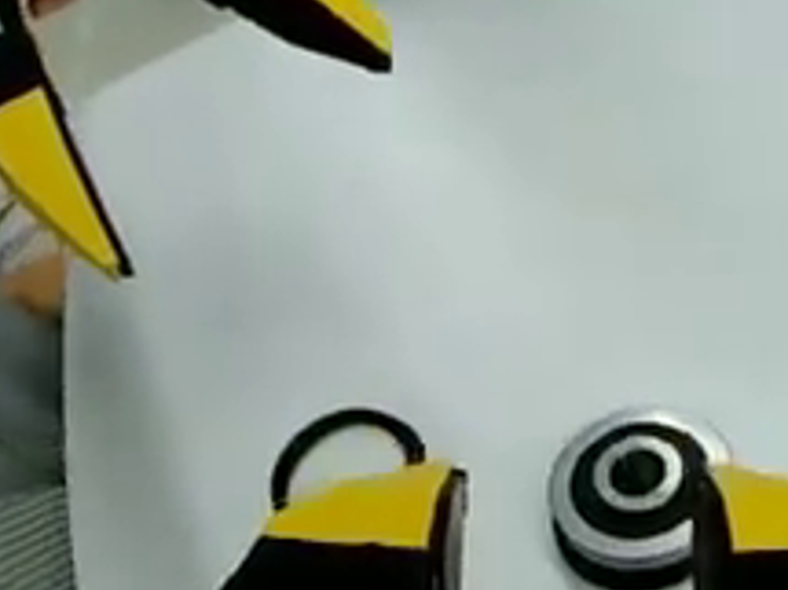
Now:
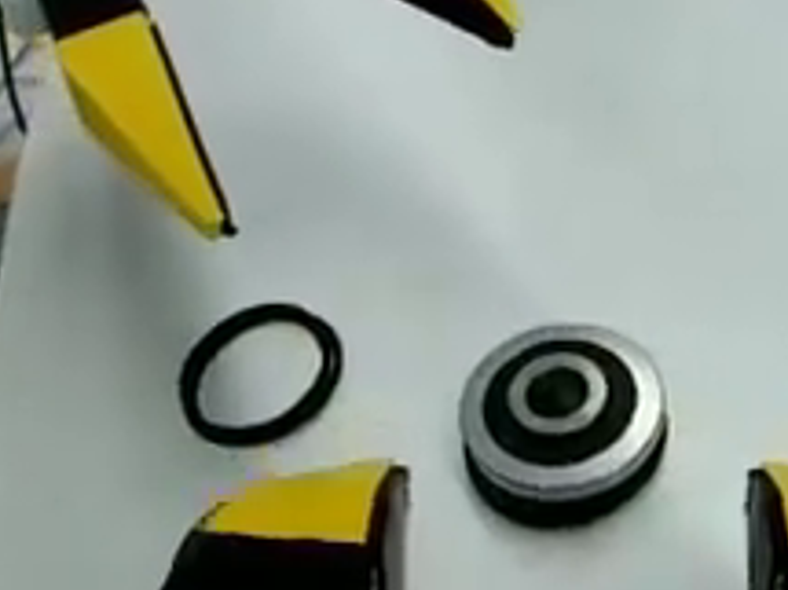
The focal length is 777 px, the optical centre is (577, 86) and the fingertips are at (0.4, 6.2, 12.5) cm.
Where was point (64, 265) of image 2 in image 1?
[133, 376]
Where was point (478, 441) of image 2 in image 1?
[566, 517]
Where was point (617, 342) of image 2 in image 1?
[687, 422]
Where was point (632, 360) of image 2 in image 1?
[703, 438]
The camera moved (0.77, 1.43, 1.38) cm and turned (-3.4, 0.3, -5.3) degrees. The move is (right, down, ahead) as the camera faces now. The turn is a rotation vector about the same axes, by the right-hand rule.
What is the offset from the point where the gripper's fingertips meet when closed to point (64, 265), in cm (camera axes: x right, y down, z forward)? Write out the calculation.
Same point in image 1: (133, 376)
Lens distortion: too large to triangulate
Depth by eye ≈ 21.6 cm
Right of the camera ≈ -17.3 cm
Down from the camera ≈ 6.0 cm
From the fingertips = (right, down, depth) - fingertips = (-17.3, 6.0, 21.6) - (0.4, 6.2, 12.5) = (-17.7, -0.2, 9.1) cm
Would the fingertips close on that exact spot? no
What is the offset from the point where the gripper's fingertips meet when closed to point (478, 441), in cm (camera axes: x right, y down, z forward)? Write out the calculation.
Same point in image 1: (566, 517)
Lens distortion: large, but it has little effect on this depth
Corrected for the turn = (566, 517) rotated by (3.4, -0.3, 5.3) degrees = (526, 456)
Disparity in x = 526 - 478 = 48 px
Pixels from centre = 526 - 577 = -51 px
Depth = (focal length * move right - pixels from centre * move ahead) / disparity = (777 * 0.77 - (-51) * 1.38) / 48 = (598.29 - (-70.38)) / 48 = 668.67 / 48 = 13.9 cm
Right of the camera ≈ -1.9 cm
Down from the camera ≈ 6.9 cm
From the fingertips = (right, down, depth) - fingertips = (-1.9, 6.9, 13.9) - (0.4, 6.2, 12.5) = (-2.3, 0.7, 1.4) cm
Would the fingertips close on that exact spot? maybe
